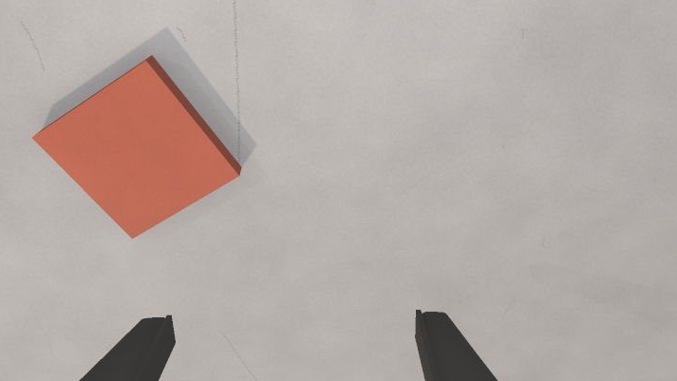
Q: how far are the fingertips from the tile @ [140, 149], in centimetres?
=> I estimate 8.5 cm.
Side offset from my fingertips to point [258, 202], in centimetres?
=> Estimate: 1.9 cm to the left.
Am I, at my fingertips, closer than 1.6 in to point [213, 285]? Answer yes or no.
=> no
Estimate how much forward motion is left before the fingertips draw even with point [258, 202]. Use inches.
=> Looks like 3.0 in.
